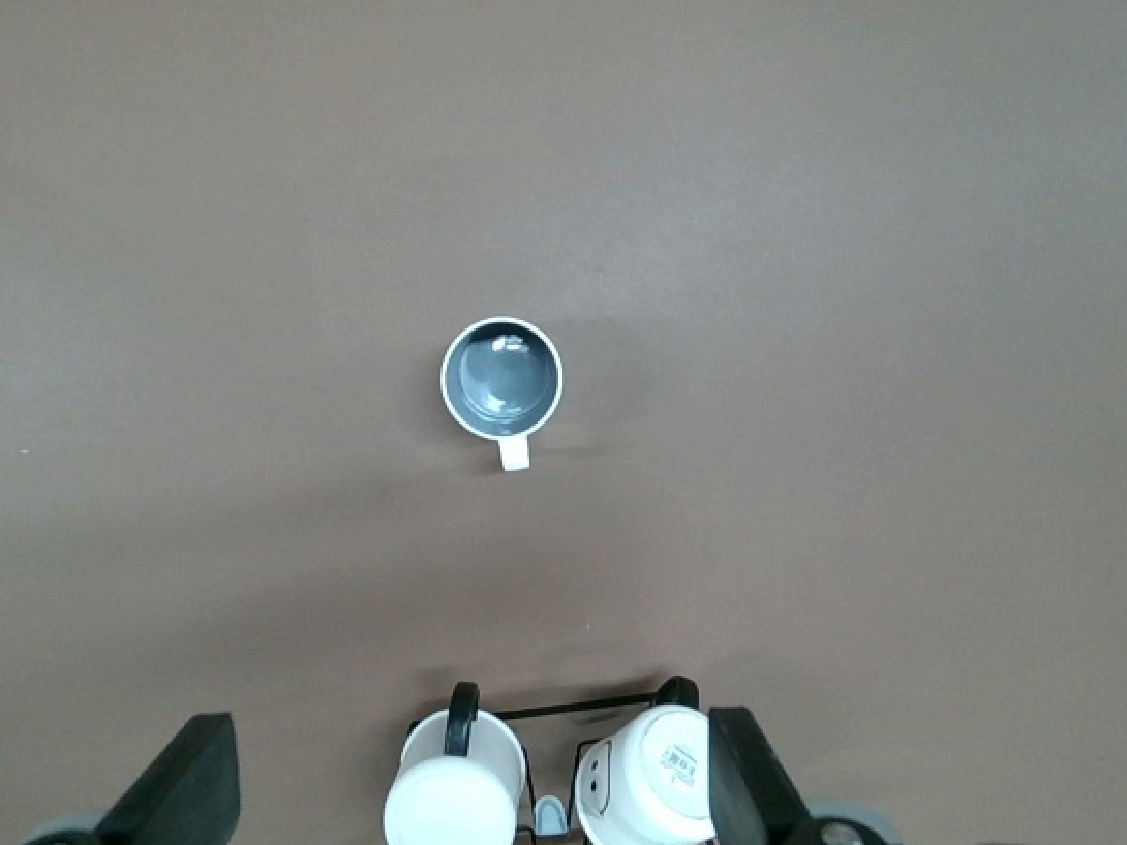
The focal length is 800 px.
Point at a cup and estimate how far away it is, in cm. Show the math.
Location: (501, 379)
Opposite edges: (465, 428), (551, 345)
Size in pixels = sqrt((551 - 465)^2 + (428 - 345)^2) = 120 px
Real size ≈ 8.7 cm
Depth = focal length * real size / size in pixels = 800 * 8.7 / 120 = 58.0 cm
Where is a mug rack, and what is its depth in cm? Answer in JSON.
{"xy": [679, 689], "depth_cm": 60.8}
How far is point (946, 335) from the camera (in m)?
0.62
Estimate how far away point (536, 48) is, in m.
0.60
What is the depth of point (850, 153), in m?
0.61
